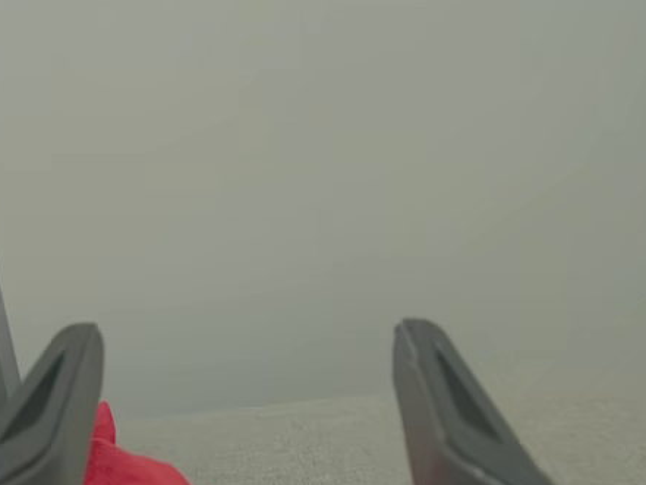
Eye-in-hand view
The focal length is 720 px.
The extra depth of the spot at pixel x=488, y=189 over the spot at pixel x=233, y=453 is 314 mm.
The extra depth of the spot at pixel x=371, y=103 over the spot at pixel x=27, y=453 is 623 mm.
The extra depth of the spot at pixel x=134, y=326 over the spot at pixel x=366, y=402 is 245 mm.
